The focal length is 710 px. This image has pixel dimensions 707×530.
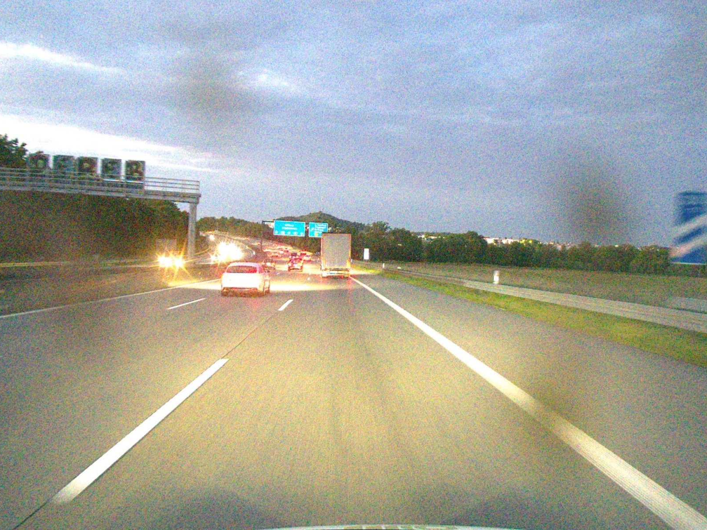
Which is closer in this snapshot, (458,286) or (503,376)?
(503,376)

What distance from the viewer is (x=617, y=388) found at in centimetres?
884

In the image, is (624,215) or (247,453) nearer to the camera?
(247,453)

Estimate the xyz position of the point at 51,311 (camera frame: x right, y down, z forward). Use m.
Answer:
(-8.92, 1.30, 21.20)

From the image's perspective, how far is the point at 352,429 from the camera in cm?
658

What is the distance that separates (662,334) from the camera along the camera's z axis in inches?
521

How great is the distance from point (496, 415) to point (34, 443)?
169 inches

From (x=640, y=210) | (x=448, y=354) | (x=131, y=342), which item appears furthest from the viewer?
(x=640, y=210)

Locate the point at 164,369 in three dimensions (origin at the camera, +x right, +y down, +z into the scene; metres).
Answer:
(-2.63, 1.39, 10.00)

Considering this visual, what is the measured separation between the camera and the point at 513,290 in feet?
83.0

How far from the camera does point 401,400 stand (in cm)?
791

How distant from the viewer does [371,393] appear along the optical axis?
8331 millimetres

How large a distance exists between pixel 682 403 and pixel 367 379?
3.76m

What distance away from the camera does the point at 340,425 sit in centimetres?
681

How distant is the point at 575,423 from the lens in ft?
22.5

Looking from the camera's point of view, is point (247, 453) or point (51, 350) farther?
point (51, 350)

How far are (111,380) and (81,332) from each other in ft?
21.2

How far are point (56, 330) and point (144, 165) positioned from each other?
45053 mm

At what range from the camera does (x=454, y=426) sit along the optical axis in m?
6.70

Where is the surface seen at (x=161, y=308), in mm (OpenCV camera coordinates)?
(-5954, 1302, 22180)

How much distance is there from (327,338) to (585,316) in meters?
7.10

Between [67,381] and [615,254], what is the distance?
38.2 feet

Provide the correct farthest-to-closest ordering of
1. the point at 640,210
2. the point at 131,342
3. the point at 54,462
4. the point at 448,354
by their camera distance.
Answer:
the point at 640,210 > the point at 131,342 > the point at 448,354 > the point at 54,462
